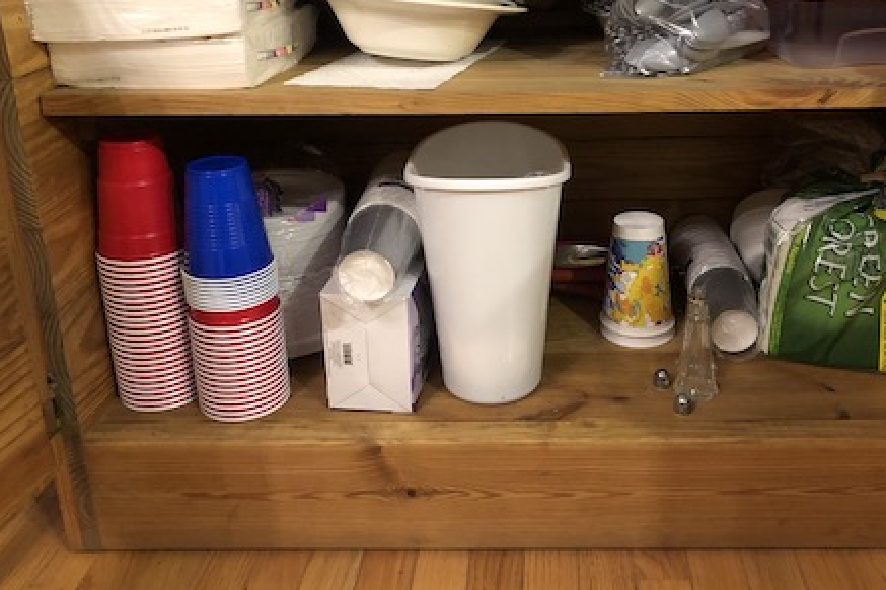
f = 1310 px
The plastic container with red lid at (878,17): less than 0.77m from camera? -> no
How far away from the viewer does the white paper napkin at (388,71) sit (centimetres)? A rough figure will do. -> About 129cm from the camera.
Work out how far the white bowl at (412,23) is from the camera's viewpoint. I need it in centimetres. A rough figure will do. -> Maybe 128cm.
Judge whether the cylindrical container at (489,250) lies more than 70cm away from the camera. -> yes
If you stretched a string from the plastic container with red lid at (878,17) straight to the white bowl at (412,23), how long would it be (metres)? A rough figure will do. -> Estimated: 0.46m.
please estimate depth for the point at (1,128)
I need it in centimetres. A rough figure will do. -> It's roughly 119cm from the lens.
